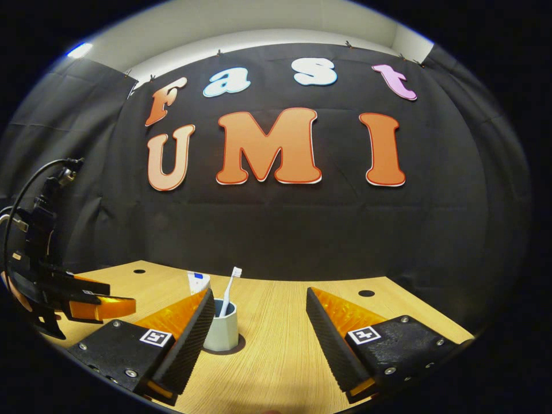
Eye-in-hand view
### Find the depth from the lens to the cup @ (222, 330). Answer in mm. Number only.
213

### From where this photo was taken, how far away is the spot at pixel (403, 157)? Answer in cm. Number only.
48.7

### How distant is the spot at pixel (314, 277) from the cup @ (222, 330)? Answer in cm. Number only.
43.0

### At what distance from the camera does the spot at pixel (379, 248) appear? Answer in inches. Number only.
20.9

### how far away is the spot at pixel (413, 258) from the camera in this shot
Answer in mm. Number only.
502

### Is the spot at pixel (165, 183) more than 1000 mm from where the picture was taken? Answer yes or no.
No.

